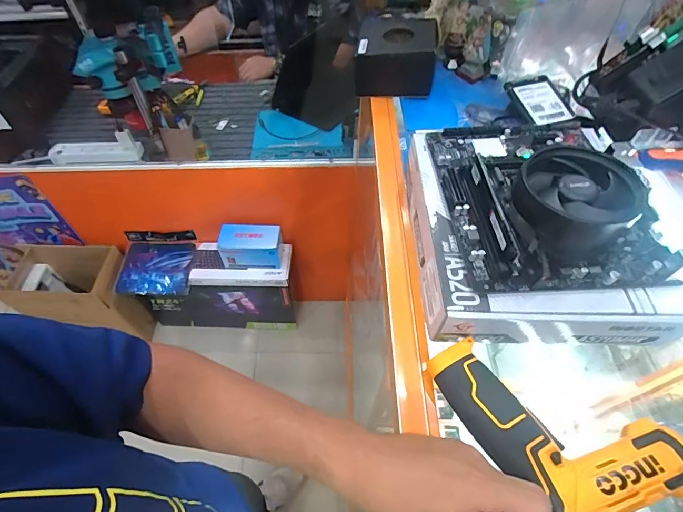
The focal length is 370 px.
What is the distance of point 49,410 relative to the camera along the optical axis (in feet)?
0.754

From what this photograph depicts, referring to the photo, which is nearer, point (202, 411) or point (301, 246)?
point (202, 411)

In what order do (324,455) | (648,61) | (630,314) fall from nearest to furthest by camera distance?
(324,455) < (630,314) < (648,61)

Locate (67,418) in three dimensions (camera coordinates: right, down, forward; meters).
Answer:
(-0.192, 0.113, 0.240)

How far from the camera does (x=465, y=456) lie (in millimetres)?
259

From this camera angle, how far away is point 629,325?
34.6cm

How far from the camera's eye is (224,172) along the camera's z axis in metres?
1.126

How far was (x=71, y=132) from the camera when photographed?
1157 mm

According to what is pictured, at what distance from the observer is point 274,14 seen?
164.7cm

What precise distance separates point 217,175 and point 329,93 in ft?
2.154

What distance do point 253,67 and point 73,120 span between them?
0.677m

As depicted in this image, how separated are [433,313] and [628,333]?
171mm

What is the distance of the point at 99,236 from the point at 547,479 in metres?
1.501

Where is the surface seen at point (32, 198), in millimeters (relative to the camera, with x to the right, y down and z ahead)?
(-1032, -190, 1185)

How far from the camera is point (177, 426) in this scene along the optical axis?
1.024 feet

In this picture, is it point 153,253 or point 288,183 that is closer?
point 288,183

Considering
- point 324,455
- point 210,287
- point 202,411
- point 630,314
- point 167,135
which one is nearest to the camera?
point 324,455

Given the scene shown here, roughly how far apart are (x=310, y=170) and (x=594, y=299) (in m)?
0.920

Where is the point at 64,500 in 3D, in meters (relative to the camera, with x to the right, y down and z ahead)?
(-0.153, 0.135, 0.187)

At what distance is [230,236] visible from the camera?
4.106 feet

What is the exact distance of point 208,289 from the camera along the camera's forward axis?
133.6 cm

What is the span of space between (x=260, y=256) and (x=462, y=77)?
808 mm

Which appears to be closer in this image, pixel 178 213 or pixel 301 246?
pixel 178 213
